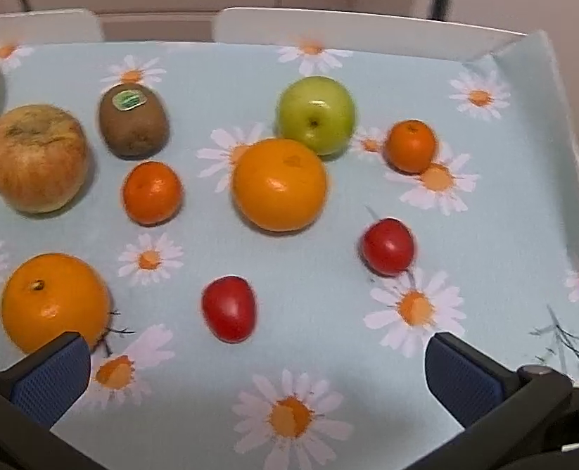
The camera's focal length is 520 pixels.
Q: Estimate depth: the kiwi near (x=132, y=120). Measure in centimetres. Digits only.
A: 33.8
Q: Estimate depth: the daisy tablecloth near (x=303, y=414). Measure in centimetres. Digits only.
A: 26.8
Q: Estimate depth: the red cherry tomato near (x=229, y=309). Measure in centimetres. Digits only.
A: 27.6
Q: Estimate depth: the spot at (x=325, y=121). Measure in centimetres. Digits only.
A: 33.4
Q: Estimate depth: the spot at (x=344, y=123). Measure in centimetres. Digits only.
A: 33.5
